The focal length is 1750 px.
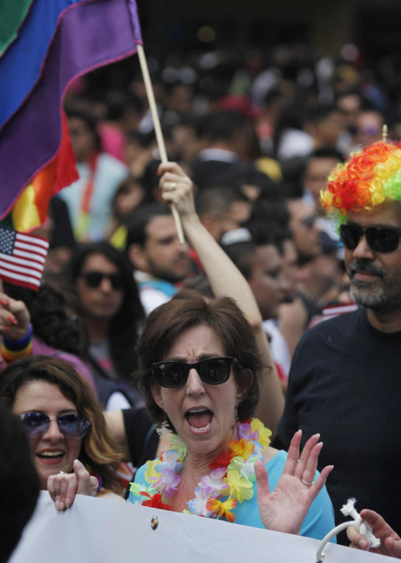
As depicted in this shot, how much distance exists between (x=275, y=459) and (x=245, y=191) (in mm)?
10127

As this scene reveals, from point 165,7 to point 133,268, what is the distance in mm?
25705

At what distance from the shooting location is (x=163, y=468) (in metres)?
6.11

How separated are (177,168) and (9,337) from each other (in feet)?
3.41

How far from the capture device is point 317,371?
6829 mm

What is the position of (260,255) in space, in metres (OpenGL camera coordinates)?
(0.35, 0.16, -10.41)

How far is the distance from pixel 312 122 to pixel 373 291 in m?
15.0

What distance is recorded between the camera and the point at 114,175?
53.5ft

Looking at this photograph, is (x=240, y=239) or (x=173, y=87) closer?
(x=240, y=239)

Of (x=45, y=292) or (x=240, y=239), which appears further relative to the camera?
(x=240, y=239)

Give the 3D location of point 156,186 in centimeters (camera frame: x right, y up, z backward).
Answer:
(-38, 83, -1522)

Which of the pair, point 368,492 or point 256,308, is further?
point 256,308

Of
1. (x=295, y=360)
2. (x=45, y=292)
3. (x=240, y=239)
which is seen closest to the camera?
(x=295, y=360)

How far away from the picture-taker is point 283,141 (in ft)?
71.0

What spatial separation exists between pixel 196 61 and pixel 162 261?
82.9 feet

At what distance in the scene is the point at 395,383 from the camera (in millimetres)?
6391

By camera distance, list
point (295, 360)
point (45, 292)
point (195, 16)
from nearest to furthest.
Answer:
point (295, 360) → point (45, 292) → point (195, 16)

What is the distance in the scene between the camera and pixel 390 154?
23.1 feet

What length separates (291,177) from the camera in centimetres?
1808

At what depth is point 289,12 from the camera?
4986 cm

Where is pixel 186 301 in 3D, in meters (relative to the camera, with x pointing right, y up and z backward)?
(-0.05, -0.07, -6.06)

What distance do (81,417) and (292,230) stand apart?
804 cm

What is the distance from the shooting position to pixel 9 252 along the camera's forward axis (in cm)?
783
